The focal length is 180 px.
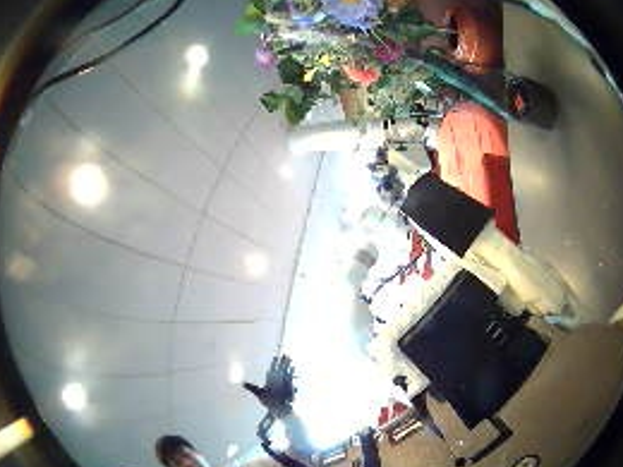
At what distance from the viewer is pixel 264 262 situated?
8.876ft

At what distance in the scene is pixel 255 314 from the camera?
248.5 cm

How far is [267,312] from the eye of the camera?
2.751 metres

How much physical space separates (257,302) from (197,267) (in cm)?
116.6

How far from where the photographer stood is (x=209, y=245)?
1.807 meters

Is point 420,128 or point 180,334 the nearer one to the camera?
point 420,128

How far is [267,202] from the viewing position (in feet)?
8.881

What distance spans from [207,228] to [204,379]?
1.752m

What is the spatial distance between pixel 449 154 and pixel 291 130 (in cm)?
262.7

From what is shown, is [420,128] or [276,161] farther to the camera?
[276,161]

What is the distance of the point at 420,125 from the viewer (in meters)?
0.394

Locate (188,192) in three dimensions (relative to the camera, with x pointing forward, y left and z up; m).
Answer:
(1.521, 1.175, 0.395)

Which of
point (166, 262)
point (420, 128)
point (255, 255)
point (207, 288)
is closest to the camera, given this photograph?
point (420, 128)

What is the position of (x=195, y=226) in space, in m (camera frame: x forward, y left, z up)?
(1.634, 1.156, 0.081)

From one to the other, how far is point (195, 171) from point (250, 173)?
2.764 feet

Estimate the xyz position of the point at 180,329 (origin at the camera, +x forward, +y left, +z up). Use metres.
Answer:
(1.411, 1.303, -0.918)

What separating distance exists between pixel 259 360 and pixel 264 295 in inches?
43.28

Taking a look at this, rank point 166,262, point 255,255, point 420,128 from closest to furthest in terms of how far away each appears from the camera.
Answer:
point 420,128 < point 166,262 < point 255,255

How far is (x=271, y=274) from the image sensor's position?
2.883 meters

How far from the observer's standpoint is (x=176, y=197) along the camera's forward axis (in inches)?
55.46

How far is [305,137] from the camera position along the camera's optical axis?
3.021 m

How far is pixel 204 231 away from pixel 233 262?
1.858 ft

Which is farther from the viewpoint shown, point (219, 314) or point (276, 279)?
point (276, 279)
